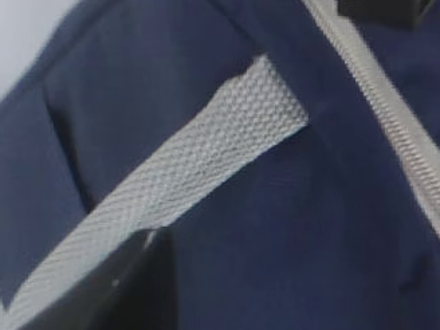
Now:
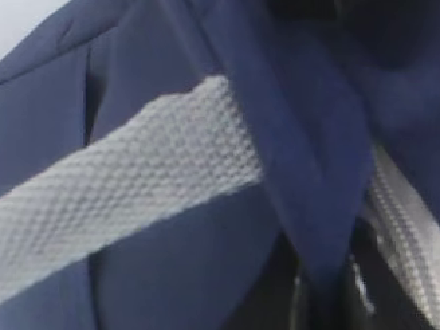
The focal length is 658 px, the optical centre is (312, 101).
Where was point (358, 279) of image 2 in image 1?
on the gripper
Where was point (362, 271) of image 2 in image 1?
on the gripper
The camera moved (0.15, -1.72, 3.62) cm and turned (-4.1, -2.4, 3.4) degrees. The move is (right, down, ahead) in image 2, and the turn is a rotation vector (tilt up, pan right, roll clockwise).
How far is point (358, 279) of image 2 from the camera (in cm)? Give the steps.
Same point in image 1: it moves with the camera, so can't triangulate
Depth ≈ 9.5 cm
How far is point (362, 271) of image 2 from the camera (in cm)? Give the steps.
Same point in image 1: it moves with the camera, so can't triangulate
Depth ≈ 9.7 cm
